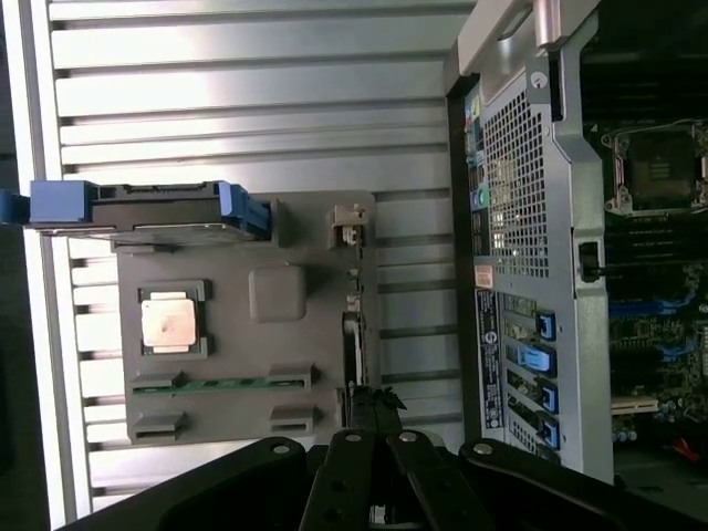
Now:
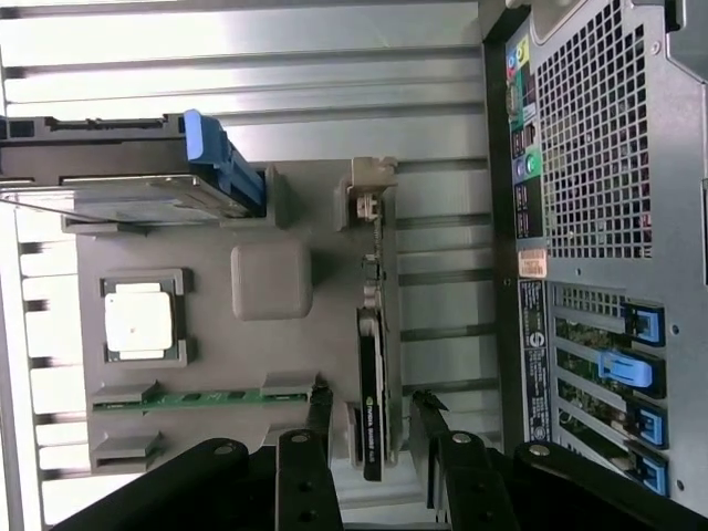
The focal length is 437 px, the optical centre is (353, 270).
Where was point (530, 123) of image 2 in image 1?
[481, 165]
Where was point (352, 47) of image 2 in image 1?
[340, 98]
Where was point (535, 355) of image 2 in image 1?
[490, 350]
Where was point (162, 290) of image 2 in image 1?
[187, 297]
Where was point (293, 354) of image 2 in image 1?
[293, 349]
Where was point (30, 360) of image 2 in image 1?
[79, 353]
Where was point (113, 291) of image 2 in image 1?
[148, 298]
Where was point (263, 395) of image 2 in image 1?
[268, 382]
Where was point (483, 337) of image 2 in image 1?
[448, 336]
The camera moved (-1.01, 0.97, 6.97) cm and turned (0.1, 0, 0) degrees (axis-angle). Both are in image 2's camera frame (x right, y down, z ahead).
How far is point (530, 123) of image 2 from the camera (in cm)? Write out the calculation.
Same point in image 1: (481, 165)
Lens distortion: small
Corrected for the turn = (481, 165) rotated by (-0.1, 0, 0) degrees = (481, 166)
Shift in x = 481 - 530 = -49 px
Pixels from centre = 481 - 353 = 128 px
Depth = (focal length × move right - pixels from centre × move ahead) / shift = (437 × (-1.01) - 128 × 6.97) / (-49) = (-441.37 - 892.16) / (-49) = -1333.53 / (-49) = 27.2 cm
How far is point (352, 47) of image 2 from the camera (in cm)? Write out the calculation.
Same point in image 1: (340, 98)
Lens distortion: small
Corrected for the turn = (340, 98) rotated by (-0.1, 0, 0) degrees = (340, 99)
Shift in y = 99 - 47 = 52 px
Pixels from centre = 99 - 270 = -171 px
Depth = (focal length × move down - pixels from centre × move ahead) / shift = (437 × 0.97 - (-171) × 6.97) / 52 = (423.89 - (-1191.87)) / 52 = 1615.76 / 52 = 31.1 cm
